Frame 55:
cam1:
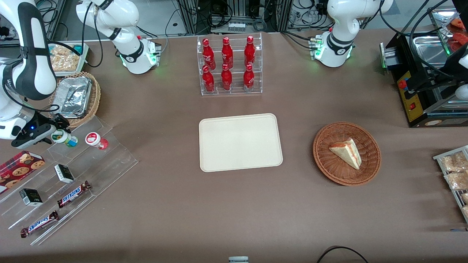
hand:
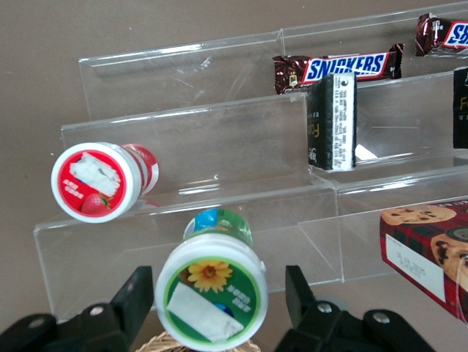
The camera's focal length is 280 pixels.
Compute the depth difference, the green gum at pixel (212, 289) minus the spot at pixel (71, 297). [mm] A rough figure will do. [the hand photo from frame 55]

About -93 millimeters

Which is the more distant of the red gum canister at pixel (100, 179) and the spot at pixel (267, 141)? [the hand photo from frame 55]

The spot at pixel (267, 141)

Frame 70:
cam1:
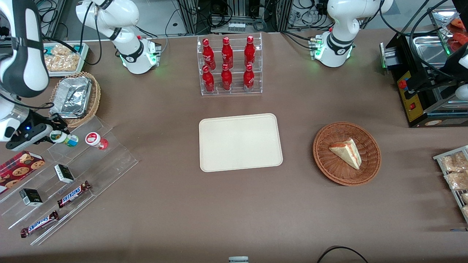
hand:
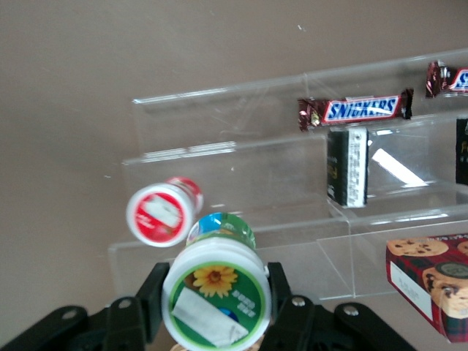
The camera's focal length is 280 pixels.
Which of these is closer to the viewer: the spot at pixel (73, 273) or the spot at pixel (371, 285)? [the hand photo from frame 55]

The spot at pixel (73, 273)

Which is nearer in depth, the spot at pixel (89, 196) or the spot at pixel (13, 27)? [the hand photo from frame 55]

The spot at pixel (89, 196)

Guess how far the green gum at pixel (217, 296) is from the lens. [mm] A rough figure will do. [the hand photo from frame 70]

About 132 millimeters

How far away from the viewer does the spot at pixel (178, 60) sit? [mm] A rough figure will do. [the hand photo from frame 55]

About 343 millimeters

